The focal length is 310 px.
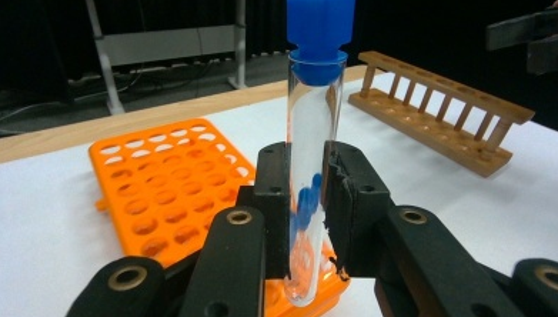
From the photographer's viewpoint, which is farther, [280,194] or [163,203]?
[163,203]

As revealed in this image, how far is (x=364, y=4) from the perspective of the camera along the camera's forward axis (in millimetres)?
1428

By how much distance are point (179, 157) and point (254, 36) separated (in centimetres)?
230.0

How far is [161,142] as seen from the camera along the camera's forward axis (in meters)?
0.311

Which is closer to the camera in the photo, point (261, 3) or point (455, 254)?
point (455, 254)

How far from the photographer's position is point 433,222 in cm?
7.0

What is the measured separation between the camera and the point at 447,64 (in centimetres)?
114.9

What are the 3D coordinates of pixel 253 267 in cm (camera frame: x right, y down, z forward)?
(-0.5, 2.0, 5.7)

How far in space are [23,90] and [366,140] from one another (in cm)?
176.6

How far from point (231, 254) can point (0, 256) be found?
28.9 centimetres

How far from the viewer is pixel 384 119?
0.484 meters

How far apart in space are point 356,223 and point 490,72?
3.943ft

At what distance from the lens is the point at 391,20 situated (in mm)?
1324

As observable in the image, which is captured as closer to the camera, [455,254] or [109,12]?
[455,254]

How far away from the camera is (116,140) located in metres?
0.304

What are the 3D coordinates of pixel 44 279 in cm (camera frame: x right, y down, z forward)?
(-17.9, 9.2, 23.3)

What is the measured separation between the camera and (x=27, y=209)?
0.940 ft
